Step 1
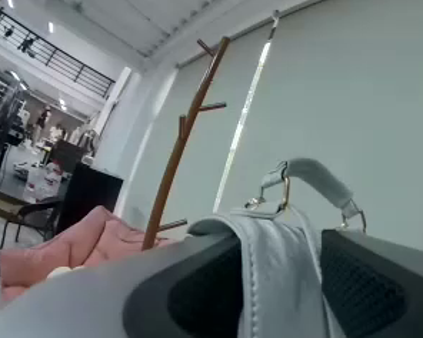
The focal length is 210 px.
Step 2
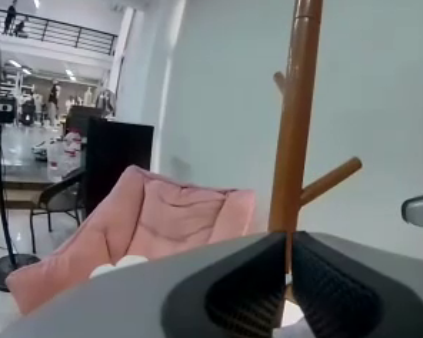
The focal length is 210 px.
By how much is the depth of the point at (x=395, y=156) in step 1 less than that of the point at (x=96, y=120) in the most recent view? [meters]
0.68 m

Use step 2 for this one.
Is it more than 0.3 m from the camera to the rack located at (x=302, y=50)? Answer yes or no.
No

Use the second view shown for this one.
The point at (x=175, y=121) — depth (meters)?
Approximately 1.83 m

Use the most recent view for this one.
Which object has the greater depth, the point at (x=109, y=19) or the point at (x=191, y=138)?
The point at (x=109, y=19)

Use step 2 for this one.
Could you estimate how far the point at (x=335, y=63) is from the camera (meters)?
Approximately 0.59 m

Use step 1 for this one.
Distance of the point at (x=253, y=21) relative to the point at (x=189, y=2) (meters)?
Approximately 0.89 m

